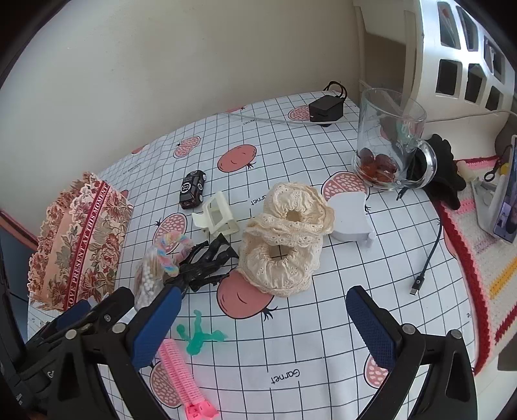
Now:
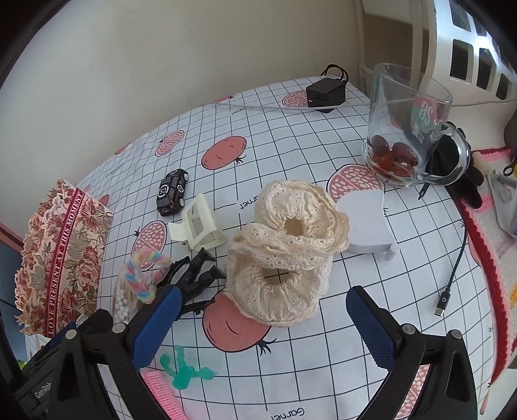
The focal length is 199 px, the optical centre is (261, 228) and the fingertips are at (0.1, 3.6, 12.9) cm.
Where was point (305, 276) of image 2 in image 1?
[301, 254]
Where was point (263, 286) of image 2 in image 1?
[269, 261]
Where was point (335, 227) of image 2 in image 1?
[324, 217]
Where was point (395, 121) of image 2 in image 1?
[384, 134]
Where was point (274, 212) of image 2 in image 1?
[279, 205]
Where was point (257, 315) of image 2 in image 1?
[263, 284]
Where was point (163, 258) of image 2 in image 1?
[187, 240]
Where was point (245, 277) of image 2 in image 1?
[255, 255]
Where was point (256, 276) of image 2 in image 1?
[263, 254]
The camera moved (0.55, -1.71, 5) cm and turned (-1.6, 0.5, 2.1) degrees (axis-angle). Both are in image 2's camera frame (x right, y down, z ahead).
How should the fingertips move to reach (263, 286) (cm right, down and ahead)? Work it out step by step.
Same point in image 1: (269, 261)
Lens distortion: small
With the camera's turn undone = (269, 261) rotated by (1.6, -0.5, -2.1) degrees = (268, 255)
Parallax in y = 255 - 286 = -31 px
Pixels from centre = 255 - 228 = 27 px
Depth = (focal length * move down - pixels from centre * move ahead) / parallax = (199 * (-1.71) - 27 * 5) / (-31) = (-340.29 - 135) / (-31) = -475.29 / (-31) = 15.3 cm
Right of the camera = (x - centre x) * depth / focal length = (263 - 261) * 15.3 / 199 = 0.2 cm
Down from the camera = (y - centre y) * depth / focal length = (286 - 228) * 15.3 / 199 = 4.5 cm
From the fingertips = (right, down, depth) - fingertips = (0.2, 4.5, 15.3) - (0.1, 3.6, 12.9) = (0.1, 0.9, 2.4) cm
Between the fingers? no
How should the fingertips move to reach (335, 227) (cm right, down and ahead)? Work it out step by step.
Same point in image 1: (324, 217)
Lens distortion: small
With the camera's turn undone = (324, 217) rotated by (1.6, -0.5, -2.1) degrees = (322, 209)
Parallax in y = 209 - 227 = -18 px
Pixels from centre = 209 - 228 = -19 px
Depth = (focal length * move down - pixels from centre * move ahead) / parallax = (199 * (-1.71) - (-19) * 5) / (-18) = (-340.29 - (-95)) / (-18) = -245.29 / (-18) = 13.6 cm
Right of the camera ~ 5.3 cm
Down from the camera ~ -0.1 cm
From the fingertips = (right, down, depth) - fingertips = (5.3, -0.1, 13.6) - (0.1, 3.6, 12.9) = (5.2, -3.7, 0.7) cm
Between the fingers? no
